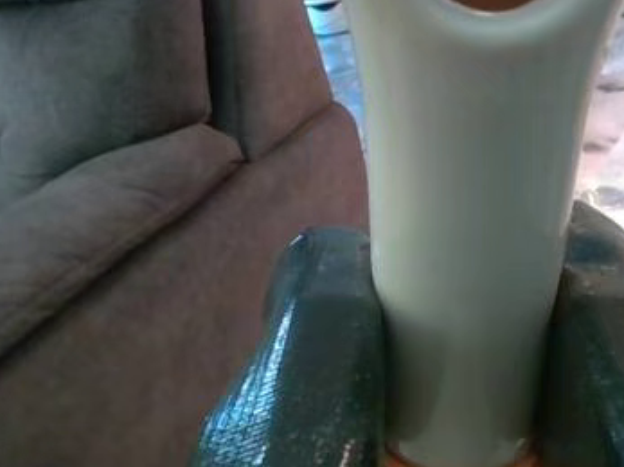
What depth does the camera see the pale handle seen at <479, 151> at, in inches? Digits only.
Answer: 2.5
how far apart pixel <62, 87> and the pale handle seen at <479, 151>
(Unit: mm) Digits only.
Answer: 904
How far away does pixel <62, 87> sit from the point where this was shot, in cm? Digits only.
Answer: 89.9
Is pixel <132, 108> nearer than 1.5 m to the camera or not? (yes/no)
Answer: yes
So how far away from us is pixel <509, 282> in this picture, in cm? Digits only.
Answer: 7.1
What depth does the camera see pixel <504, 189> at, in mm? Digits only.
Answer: 65
